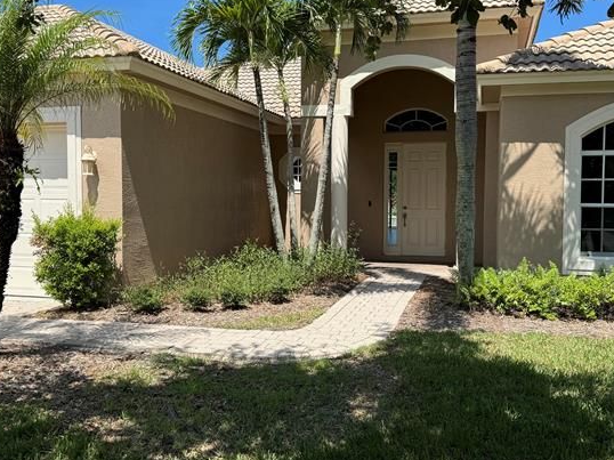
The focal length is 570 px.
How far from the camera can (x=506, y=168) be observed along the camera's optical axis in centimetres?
1026

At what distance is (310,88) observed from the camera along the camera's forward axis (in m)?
12.7

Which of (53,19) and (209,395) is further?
(53,19)

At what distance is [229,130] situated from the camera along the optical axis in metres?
12.9

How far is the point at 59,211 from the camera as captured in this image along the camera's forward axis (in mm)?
9369

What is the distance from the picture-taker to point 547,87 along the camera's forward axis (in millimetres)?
9925

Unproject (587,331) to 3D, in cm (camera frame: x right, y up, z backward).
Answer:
(368, -133, -738)

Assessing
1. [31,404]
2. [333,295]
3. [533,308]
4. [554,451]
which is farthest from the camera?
[333,295]

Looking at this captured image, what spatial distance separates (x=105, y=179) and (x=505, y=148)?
6.97 metres

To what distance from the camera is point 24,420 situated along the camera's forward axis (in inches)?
174

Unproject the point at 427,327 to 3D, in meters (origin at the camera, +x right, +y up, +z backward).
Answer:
(1.64, -1.32, -7.68)

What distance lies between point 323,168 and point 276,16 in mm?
2910

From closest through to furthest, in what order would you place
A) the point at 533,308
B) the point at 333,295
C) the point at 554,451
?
the point at 554,451 → the point at 533,308 → the point at 333,295

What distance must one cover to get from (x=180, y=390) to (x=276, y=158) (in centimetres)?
1175

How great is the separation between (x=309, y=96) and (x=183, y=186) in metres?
3.79

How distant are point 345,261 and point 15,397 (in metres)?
7.05

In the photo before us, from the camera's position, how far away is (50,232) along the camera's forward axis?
842 centimetres

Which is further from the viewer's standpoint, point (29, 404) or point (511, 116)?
point (511, 116)

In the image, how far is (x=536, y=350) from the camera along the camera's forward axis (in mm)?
6294

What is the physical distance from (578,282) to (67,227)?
7499 mm

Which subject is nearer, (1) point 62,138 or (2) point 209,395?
(2) point 209,395

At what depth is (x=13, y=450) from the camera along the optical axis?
3887mm

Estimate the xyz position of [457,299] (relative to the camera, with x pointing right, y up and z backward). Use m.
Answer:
(2.36, -1.09, -8.87)
